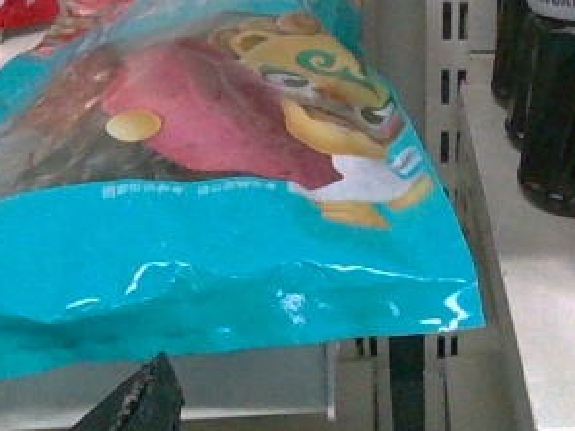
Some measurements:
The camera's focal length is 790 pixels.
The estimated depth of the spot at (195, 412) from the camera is 9.8 inches.
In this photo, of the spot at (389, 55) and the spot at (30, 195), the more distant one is the spot at (389, 55).
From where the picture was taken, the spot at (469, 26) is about 21.2 inches away.
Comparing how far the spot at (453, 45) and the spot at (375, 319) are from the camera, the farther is the spot at (453, 45).
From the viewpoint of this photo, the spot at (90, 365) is 10.1 inches away.
